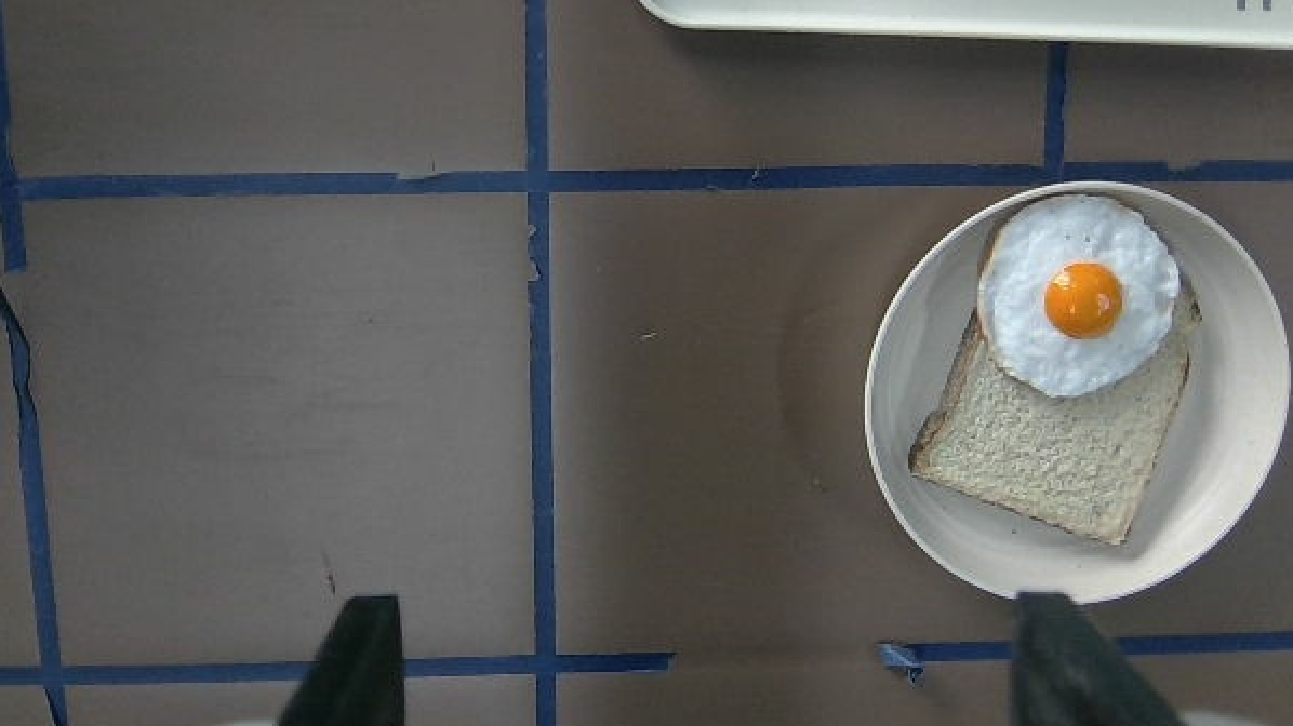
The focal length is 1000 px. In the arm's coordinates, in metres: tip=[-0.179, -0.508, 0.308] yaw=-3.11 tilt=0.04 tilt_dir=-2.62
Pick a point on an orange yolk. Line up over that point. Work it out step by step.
Orange yolk: at (1082, 294)
Spot straight below the gripper: (625, 322)
Error right in the image ≈ 0.200 m
Error up in the image ≈ 0.014 m
Image right, in the arm's axes = (cos(yaw), sin(yaw)) = (cos(-3.11), sin(-3.11)) = (-1.000, -0.032)
Image up, in the arm's axes = (-sin(yaw), cos(yaw)) = (0.032, -1.000)
Move = error right × image right + error up × image up = 0.200 × (-1.000, -0.032) + 0.014 × (0.032, -1.000) = (-0.200, -0.020) m
Target = tip + move = (-0.179, -0.508) + (-0.200, -0.020) = (-0.379, -0.528) m
Length of the move = √((-0.200)² + (-0.020)²) = 0.201 m
Lined up already (within 0.02 m)? 0.201 ≥ 0.02, so no
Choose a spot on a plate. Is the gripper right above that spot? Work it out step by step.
Plate: at (1222, 441)
Spot straight below the gripper: (625, 322)
Error right in the image ≈ 0.281 m
Error up in the image ≈ -0.062 m
Image right, in the arm's axes = (cos(yaw), sin(yaw)) = (cos(-3.11), sin(-3.11)) = (-1.000, -0.032)
Image up, in the arm's axes = (-sin(yaw), cos(yaw)) = (0.032, -1.000)
Move = error right × image right + error up × image up = 0.281 × (-1.000, -0.032) + (-0.062) × (0.032, -1.000) = (-0.283, 0.053) m
Target = tip + move = (-0.179, -0.508) + (-0.283, 0.053) = (-0.462, -0.455) m
Length of the move = √((-0.283)² + 0.053²) = 0.288 m
Lined up (within 0.02 m)? 0.288 ≥ 0.02, so no
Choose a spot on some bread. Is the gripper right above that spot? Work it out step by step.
Bread: at (1058, 461)
Spot straight below the gripper: (625, 322)
Error right in the image ≈ 0.200 m
Error up in the image ≈ -0.067 m
Image right, in the arm's axes = (cos(yaw), sin(yaw)) = (cos(-3.11), sin(-3.11)) = (-1.000, -0.032)
Image up, in the arm's axes = (-sin(yaw), cos(yaw)) = (0.032, -1.000)
Move = error right × image right + error up × image up = 0.200 × (-1.000, -0.032) + (-0.067) × (0.032, -1.000) = (-0.202, 0.061) m
Target = tip + move = (-0.179, -0.508) + (-0.202, 0.061) = (-0.381, -0.447) m
Length of the move = √((-0.202)² + 0.061²) = 0.211 m
Lined up (within 0.02 m)? 0.211 ≥ 0.02, so no
